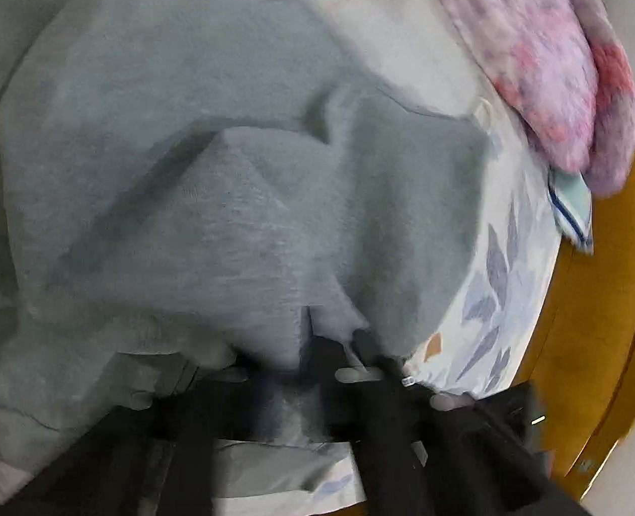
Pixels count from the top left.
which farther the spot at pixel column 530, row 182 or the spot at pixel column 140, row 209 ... the spot at pixel column 530, row 182
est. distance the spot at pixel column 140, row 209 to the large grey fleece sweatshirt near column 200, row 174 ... 3.5 cm
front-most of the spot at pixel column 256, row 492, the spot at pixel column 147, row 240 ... the spot at pixel column 147, row 240
